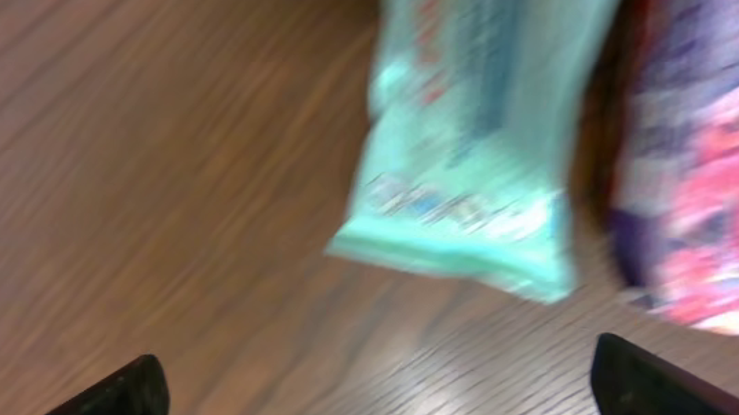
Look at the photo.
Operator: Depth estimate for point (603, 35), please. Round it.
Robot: In this image, the depth of point (603, 35) is roughly 16 cm.
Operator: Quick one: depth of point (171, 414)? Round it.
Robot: Point (171, 414) sits 23 cm from the camera.
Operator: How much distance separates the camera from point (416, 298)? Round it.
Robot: The distance from the camera to point (416, 298) is 19 cm.
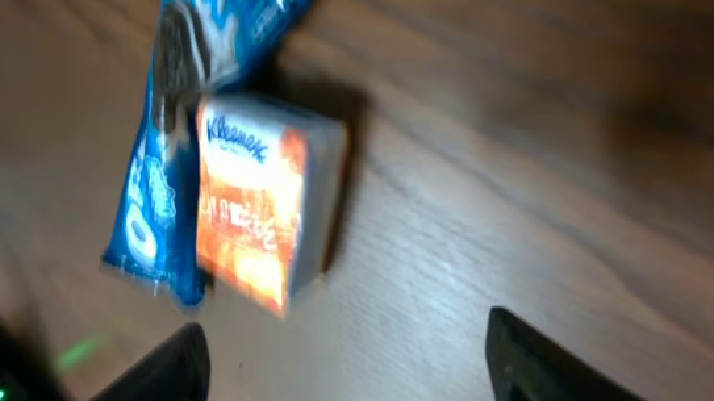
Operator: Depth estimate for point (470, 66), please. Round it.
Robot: In this image, the depth of point (470, 66) is roughly 13 cm.
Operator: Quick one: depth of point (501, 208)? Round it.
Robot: Point (501, 208) sits 14 cm from the camera.
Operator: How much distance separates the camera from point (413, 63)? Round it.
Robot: The distance from the camera to point (413, 63) is 14 cm.
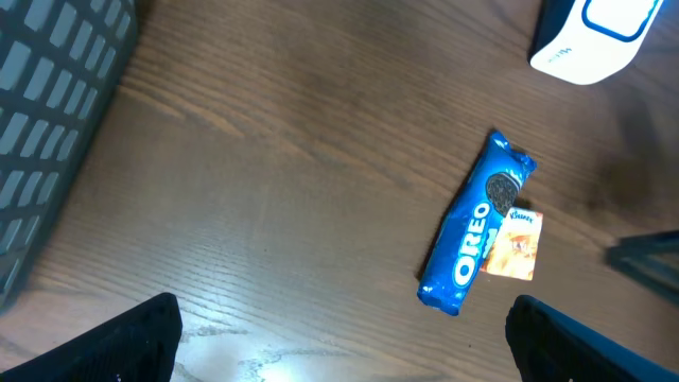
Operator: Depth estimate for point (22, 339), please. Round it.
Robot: In this image, the depth of point (22, 339) is roughly 31 cm.
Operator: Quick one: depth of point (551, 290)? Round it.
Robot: Point (551, 290) sits 40 cm from the camera.
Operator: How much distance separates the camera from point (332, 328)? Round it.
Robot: The distance from the camera to point (332, 328) is 36 cm.
